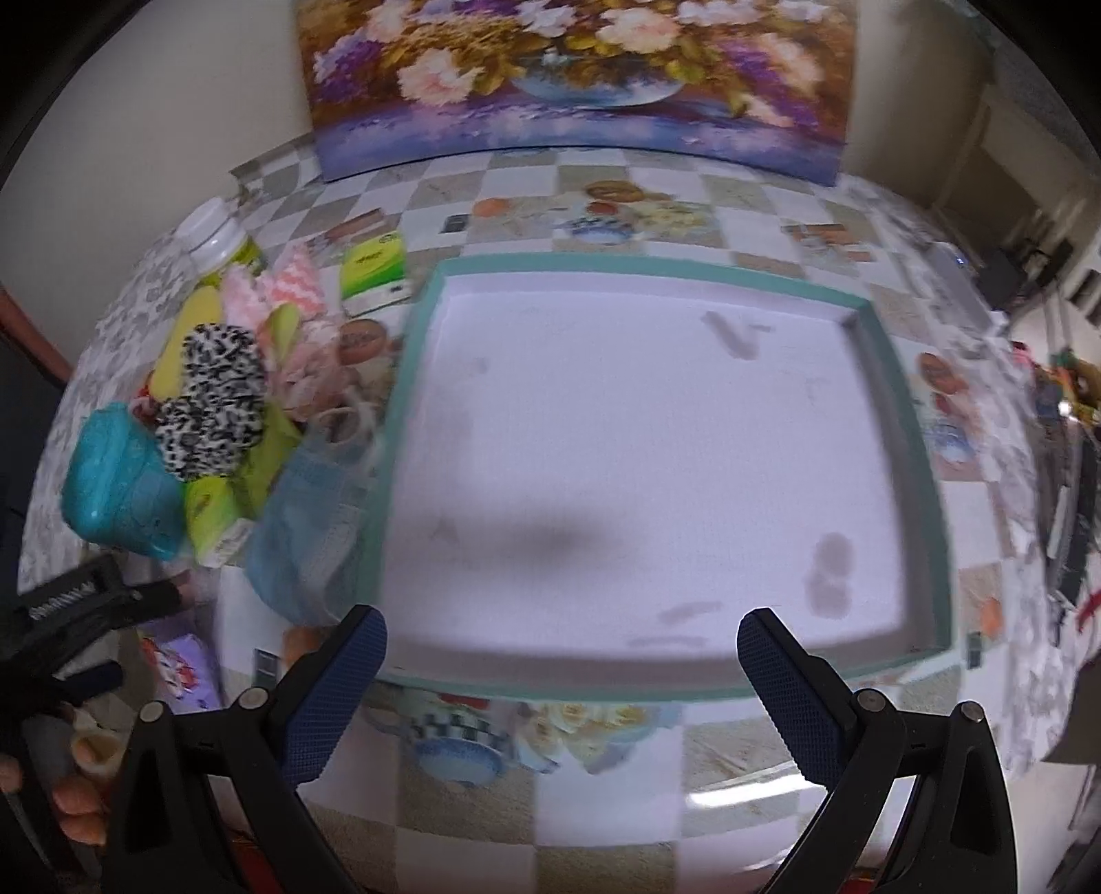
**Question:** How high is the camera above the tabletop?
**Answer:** 195 mm.

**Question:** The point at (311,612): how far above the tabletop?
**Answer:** 41 mm.

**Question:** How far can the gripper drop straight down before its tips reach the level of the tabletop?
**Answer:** 61 mm.

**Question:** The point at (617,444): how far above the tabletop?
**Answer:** 0 mm.

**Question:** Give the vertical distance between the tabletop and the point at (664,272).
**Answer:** 19 mm.

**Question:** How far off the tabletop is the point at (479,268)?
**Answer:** 22 mm.

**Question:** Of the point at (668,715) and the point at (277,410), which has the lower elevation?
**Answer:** The point at (668,715).

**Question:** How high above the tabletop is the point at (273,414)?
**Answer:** 27 mm.

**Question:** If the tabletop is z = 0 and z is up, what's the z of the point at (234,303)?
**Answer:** 68 mm.

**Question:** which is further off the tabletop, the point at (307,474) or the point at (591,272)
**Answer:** The point at (307,474).

